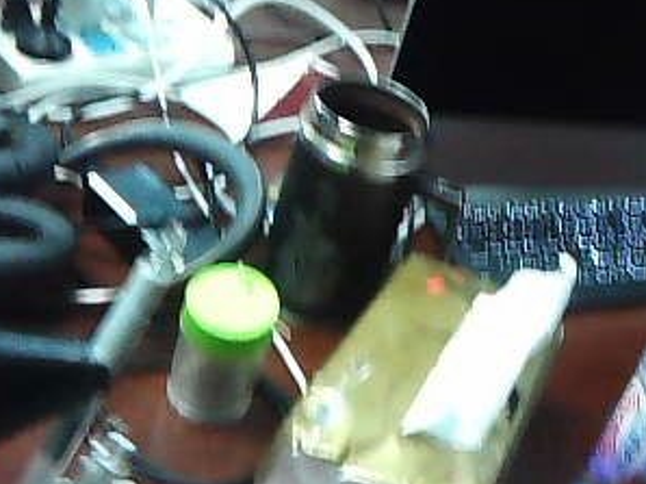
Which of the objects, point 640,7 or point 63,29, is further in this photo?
point 63,29

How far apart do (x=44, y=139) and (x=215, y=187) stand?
0.119 meters

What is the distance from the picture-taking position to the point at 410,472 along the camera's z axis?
1.533 ft

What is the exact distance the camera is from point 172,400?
590 mm

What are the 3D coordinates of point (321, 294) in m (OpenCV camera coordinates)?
(0.000, 0.034, 0.651)

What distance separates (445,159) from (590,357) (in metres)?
0.184

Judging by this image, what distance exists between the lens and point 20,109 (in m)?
0.765

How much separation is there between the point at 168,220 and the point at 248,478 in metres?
0.198

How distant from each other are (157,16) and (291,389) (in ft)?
1.347

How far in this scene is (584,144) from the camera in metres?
0.722

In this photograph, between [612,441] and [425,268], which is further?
[425,268]

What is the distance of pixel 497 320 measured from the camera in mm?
504

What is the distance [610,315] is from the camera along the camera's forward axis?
0.765m

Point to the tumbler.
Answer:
(345,196)

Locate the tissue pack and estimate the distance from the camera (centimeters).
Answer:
(417, 402), 49.3 centimeters

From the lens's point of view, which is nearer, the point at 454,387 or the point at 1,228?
the point at 454,387

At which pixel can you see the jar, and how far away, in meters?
(220, 344), 0.538 meters

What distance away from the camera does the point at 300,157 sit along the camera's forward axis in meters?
0.616

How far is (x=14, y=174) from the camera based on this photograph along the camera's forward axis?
0.647 metres

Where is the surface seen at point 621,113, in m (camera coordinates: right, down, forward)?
(0.222, -0.095, 0.713)
